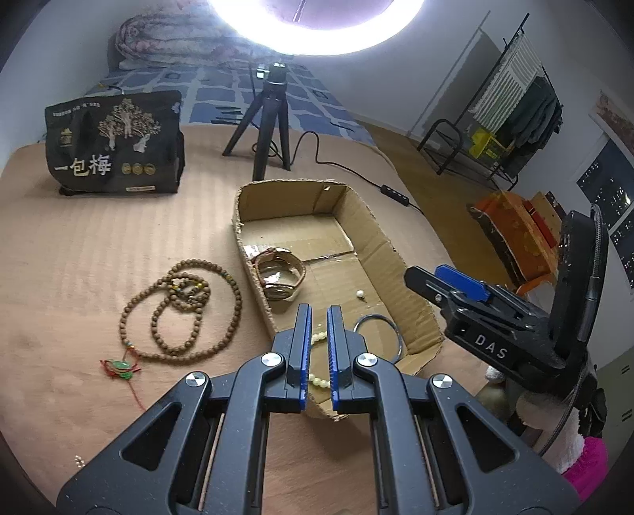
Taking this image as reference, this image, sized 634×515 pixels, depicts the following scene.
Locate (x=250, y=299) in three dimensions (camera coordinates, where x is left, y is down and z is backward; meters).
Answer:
(0.074, 0.055, -0.257)

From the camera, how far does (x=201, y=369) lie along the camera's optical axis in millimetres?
194

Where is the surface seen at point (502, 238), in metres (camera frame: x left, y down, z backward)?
(-1.229, -0.073, -1.284)

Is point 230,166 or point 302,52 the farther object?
point 230,166

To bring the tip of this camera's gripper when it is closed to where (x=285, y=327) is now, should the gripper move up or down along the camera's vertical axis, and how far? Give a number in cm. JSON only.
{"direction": "down", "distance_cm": 4.8}

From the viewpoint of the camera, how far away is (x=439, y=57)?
1283 millimetres

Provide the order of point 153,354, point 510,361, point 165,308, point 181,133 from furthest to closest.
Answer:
point 181,133 > point 165,308 > point 153,354 > point 510,361

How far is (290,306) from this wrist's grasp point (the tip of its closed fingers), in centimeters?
14.2

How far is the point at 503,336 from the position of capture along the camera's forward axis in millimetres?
97

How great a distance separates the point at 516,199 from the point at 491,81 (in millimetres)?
910

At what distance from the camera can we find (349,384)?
68 millimetres

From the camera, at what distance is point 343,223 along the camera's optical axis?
364mm

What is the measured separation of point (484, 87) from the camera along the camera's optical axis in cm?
118.5

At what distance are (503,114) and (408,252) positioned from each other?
2047 mm

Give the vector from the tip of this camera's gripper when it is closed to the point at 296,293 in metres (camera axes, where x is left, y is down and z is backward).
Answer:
(0.025, 0.016, -0.150)

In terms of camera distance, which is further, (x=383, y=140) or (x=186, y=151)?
(x=383, y=140)

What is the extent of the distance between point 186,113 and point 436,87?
1.997 meters

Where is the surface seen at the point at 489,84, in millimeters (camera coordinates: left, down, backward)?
(-1266, -1219, -1150)

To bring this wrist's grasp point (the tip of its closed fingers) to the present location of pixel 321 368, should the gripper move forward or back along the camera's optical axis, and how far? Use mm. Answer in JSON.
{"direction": "forward", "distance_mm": 102}

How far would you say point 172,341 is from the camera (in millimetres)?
197

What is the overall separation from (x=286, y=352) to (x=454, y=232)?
1394mm

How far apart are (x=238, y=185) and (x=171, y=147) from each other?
0.128 metres

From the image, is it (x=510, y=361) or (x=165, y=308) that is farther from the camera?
(x=165, y=308)

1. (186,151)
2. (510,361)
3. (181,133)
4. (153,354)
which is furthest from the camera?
(186,151)

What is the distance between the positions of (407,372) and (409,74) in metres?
2.000

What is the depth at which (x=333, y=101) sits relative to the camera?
2.784ft

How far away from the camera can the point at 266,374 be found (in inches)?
2.72
